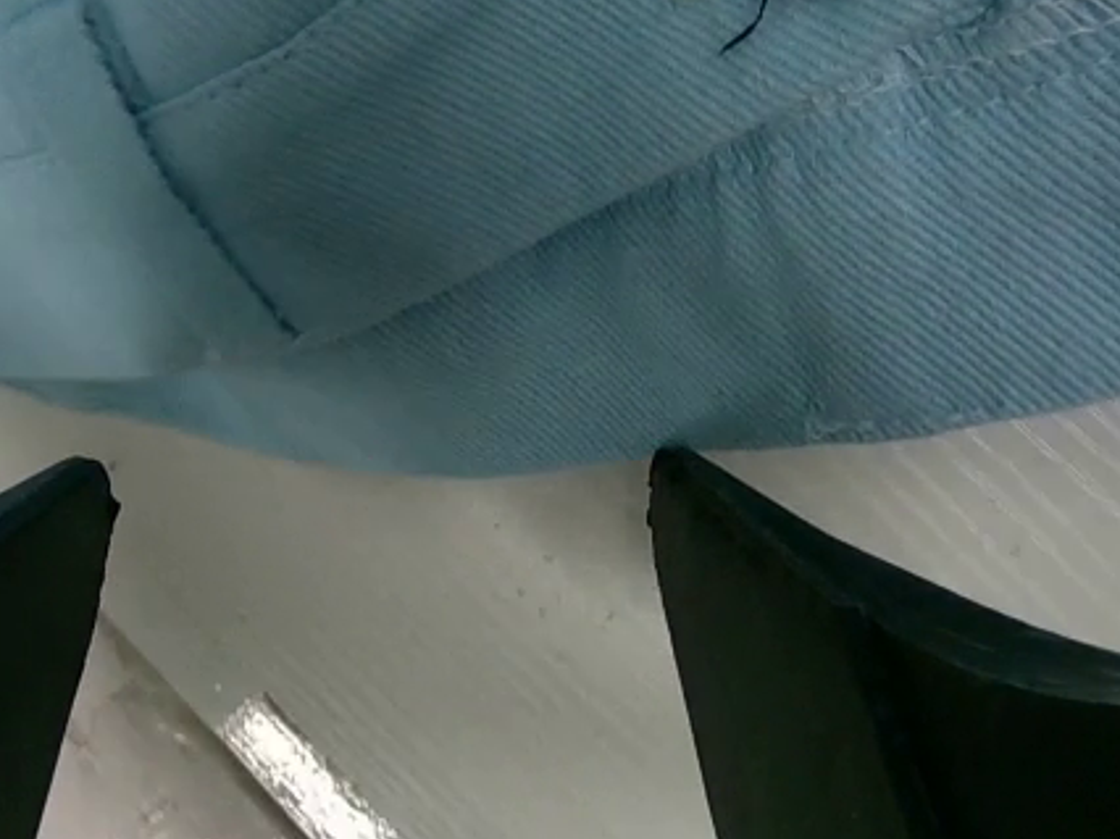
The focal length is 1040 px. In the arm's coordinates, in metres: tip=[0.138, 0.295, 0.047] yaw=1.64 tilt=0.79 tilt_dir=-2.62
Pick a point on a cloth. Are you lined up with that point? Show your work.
Cloth: at (290, 109)
Where the gripper would land if lowered straight down: (400, 462)
Offset right in the picture ~ -0.001 m
Offset up in the picture ~ 0.050 m
Picture right, in the arm's axes = (cos(yaw), sin(yaw)) = (cos(1.64), sin(1.64)) = (-0.069, 0.998)
Picture up, in the arm's axes = (-sin(yaw), cos(yaw)) = (-0.998, -0.069)
Move = offset right * picture right + offset up * picture up = -0.001 * (-0.069, 0.998) + 0.050 * (-0.998, -0.069) = (-0.050, -0.004) m
Goal = tip + move = (0.138, 0.295) + (-0.050, -0.004) = (0.088, 0.291) m
Distance to move = sqrt((-0.050)**2 + (-0.004)**2) = 0.050 m
Lined up (within 0.02 m)? 0.050 >= 0.02, so no
